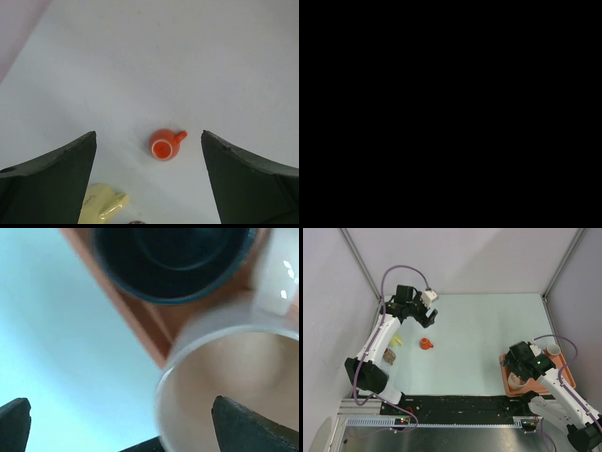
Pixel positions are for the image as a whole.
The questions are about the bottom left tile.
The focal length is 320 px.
Relative to the gripper, the dark mug at (174, 228) is on the right.
The beige mug at (260, 391) lies to the gripper's right.
The picture puts the beige mug at (260, 391) at a depth of 23.6 centimeters.
